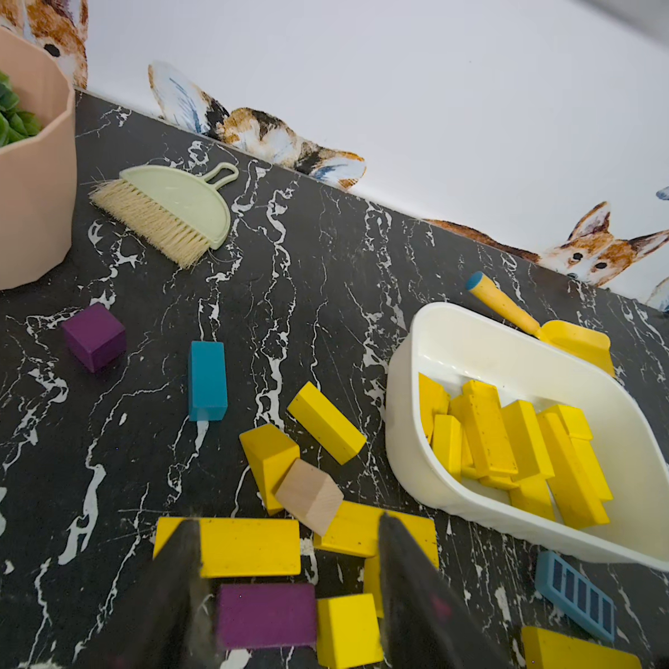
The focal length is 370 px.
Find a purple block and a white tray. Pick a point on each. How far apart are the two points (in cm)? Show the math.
Purple block: pixel (268, 614), depth ≈ 21.6 cm
White tray: pixel (457, 347), depth ≈ 36.2 cm
Gap across the image ≈ 22.1 cm
Depth gap = 36.2 - 21.6 = 14.6 cm
Total distance = √(gap across the image² + depth gap²) = √(22.1² + 14.6²) = 26.5 cm
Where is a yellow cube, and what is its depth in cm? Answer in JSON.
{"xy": [350, 642], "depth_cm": 20.9}
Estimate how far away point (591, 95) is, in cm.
42.9
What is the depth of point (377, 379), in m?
0.352
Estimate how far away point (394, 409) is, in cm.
29.7
